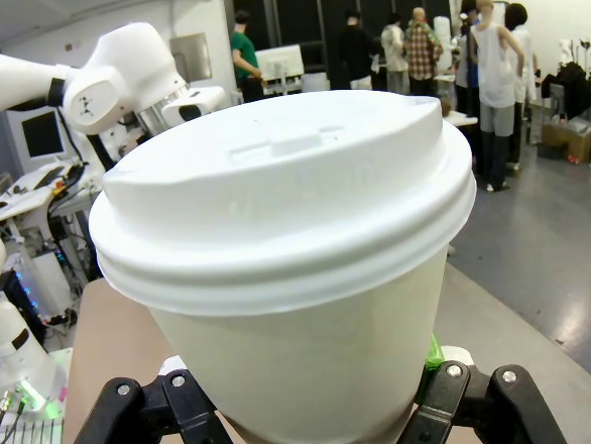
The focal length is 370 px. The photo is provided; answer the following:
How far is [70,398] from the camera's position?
1.691 feet

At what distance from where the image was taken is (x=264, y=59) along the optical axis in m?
4.457

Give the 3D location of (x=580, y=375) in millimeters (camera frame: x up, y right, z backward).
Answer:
(-708, 1322, -1221)

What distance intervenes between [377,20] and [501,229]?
491.8 cm

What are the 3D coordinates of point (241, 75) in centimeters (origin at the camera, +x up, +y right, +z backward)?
(176.1, -64.7, -414.5)

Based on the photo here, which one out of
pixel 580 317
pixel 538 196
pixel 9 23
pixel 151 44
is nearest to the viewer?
pixel 151 44

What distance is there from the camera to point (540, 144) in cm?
387.1

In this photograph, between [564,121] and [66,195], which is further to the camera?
[564,121]

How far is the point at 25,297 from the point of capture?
1893 mm

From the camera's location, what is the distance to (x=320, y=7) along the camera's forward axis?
543.8cm

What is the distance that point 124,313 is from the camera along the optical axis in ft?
2.367

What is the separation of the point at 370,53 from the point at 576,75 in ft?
7.980

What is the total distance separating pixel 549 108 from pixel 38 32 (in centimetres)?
737.2

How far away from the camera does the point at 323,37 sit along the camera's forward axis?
223.00 inches

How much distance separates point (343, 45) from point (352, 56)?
17.1 centimetres

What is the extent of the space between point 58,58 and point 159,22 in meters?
1.733

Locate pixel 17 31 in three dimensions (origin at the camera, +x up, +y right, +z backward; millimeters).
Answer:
(2878, -4177, -3820)

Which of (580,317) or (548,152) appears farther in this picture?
(548,152)

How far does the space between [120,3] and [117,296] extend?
5736 millimetres

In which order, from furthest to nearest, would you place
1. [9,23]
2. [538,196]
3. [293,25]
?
[293,25] > [9,23] > [538,196]

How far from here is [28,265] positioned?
1.902 m

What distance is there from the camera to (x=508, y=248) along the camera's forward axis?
2.147 m

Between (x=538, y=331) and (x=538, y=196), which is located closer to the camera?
(x=538, y=331)
